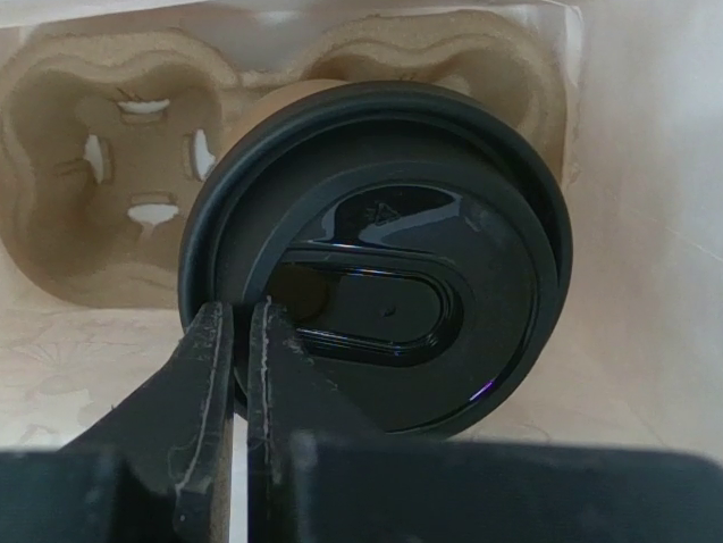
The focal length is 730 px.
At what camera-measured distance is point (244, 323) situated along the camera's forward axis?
0.14m

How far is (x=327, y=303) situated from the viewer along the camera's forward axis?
0.16 metres

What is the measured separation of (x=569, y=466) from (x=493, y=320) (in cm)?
12.7

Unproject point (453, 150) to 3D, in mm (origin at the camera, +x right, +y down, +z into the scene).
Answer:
(17, -24, 148)

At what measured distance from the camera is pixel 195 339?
4.59 inches

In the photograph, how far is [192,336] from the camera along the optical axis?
119 millimetres

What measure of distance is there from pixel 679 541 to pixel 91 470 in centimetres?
2.6

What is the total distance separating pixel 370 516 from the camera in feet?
0.11

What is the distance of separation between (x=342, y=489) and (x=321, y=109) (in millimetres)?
118

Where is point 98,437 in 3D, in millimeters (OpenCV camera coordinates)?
(-30, 19, 80)

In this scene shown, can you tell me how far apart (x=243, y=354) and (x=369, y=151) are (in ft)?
0.15

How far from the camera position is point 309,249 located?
150mm

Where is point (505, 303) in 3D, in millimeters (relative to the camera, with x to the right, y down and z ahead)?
(29, 7, 161)

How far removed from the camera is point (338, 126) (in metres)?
0.15

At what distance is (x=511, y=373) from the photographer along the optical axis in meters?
0.17

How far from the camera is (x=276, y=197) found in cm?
14.3
